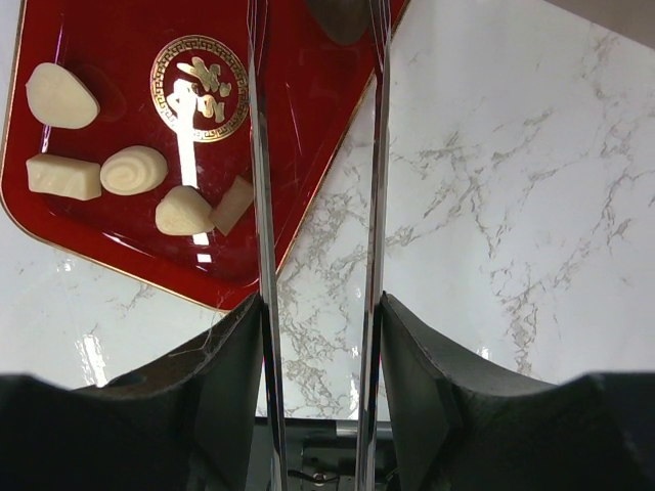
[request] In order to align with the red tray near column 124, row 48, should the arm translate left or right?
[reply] left
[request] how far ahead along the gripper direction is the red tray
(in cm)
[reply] 13.8 centimetres
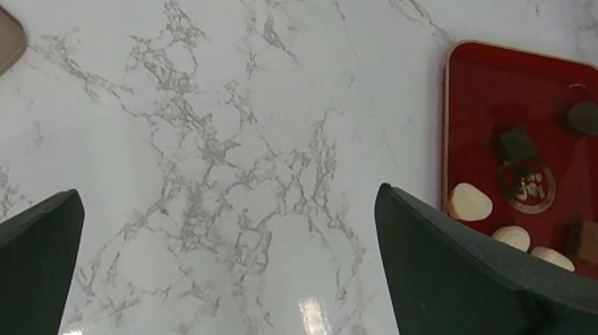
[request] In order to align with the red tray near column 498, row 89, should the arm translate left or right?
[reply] right
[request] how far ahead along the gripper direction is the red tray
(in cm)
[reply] 25.8 centimetres
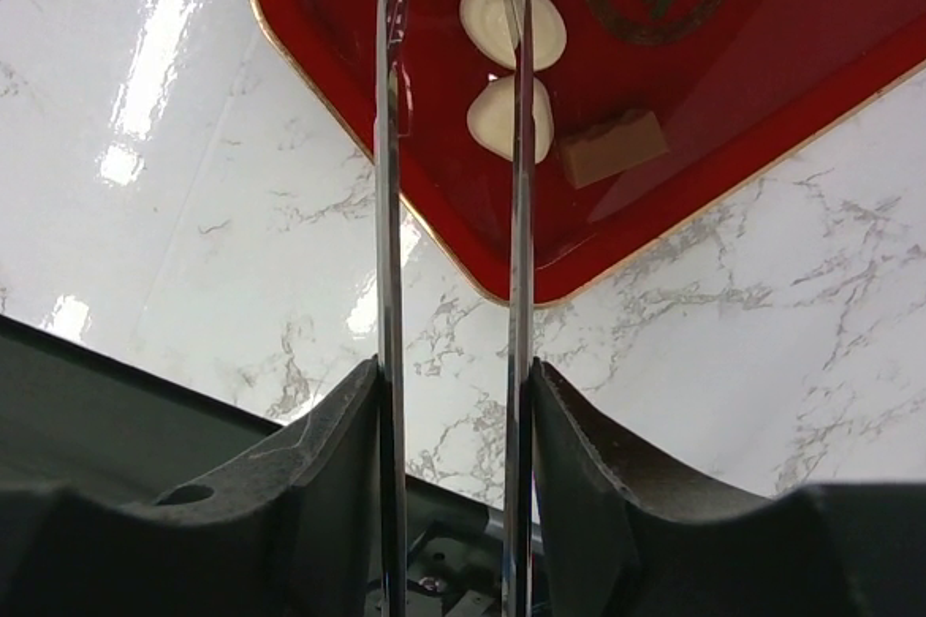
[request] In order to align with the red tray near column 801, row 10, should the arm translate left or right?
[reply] right
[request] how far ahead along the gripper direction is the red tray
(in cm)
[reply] 13.7 centimetres
